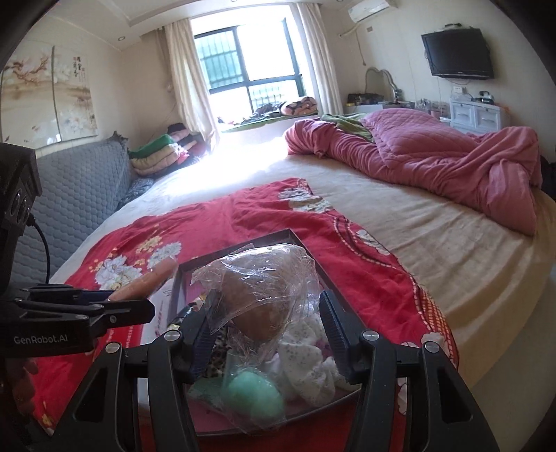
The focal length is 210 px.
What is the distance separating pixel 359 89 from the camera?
2578 millimetres

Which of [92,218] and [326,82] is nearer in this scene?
[92,218]

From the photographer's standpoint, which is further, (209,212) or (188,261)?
(209,212)

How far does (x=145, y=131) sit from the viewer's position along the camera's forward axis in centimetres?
225.9

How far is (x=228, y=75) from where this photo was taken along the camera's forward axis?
9.084 feet

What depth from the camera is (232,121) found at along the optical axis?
296.8 centimetres

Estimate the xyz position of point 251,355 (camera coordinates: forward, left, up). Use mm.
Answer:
(97, 12, -59)

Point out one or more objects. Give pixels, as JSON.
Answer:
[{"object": "clear bag", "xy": [259, 298]}]

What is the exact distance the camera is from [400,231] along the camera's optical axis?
0.364 meters

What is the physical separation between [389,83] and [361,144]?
7.878 ft

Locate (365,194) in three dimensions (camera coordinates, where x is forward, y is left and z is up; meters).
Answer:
(0.541, -0.250, 0.119)

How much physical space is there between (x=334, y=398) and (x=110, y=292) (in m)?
0.218

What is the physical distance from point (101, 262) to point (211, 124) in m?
2.334

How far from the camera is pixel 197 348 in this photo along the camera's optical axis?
0.072 metres

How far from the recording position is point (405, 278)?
0.256m

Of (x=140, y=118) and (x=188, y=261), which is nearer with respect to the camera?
(x=188, y=261)

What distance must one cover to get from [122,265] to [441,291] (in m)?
0.733

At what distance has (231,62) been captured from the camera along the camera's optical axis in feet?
8.717
